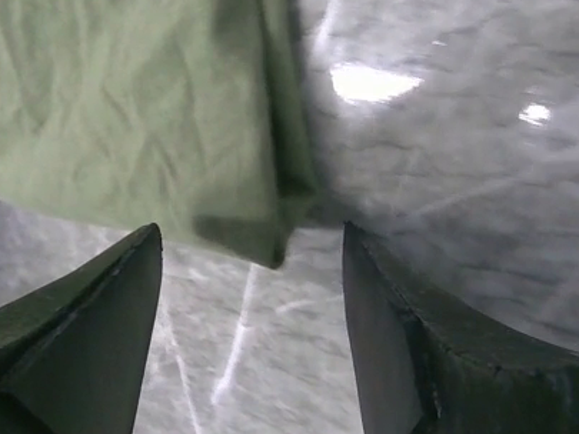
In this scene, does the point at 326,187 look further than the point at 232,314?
No

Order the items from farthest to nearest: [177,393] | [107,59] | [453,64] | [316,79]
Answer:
[177,393]
[107,59]
[316,79]
[453,64]

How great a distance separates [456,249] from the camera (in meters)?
0.13

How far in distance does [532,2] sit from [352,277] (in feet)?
0.22

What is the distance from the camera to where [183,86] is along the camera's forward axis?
15.6 cm

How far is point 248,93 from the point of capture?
0.14 meters

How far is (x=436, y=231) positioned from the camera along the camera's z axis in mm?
135

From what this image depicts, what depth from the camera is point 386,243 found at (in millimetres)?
146

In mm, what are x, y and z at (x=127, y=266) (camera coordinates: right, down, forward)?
(-33, 10, 115)

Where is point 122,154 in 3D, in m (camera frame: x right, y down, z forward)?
(-0.056, -0.021, 0.186)

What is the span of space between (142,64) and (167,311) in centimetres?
11.0

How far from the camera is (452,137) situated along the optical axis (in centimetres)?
12.2

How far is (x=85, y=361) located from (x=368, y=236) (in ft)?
0.23

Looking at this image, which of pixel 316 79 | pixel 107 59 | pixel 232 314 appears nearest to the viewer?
pixel 316 79

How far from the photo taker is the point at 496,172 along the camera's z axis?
119 mm

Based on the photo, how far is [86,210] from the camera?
0.699ft

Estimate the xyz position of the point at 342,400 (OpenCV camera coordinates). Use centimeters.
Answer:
(1.7, 5.8, 18.5)

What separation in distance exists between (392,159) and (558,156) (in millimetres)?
37

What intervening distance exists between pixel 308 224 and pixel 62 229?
0.512 feet

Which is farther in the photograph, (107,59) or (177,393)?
(177,393)

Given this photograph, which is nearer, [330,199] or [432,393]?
[432,393]

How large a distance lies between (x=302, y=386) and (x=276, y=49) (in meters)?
0.12

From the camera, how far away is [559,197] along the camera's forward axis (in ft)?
0.37
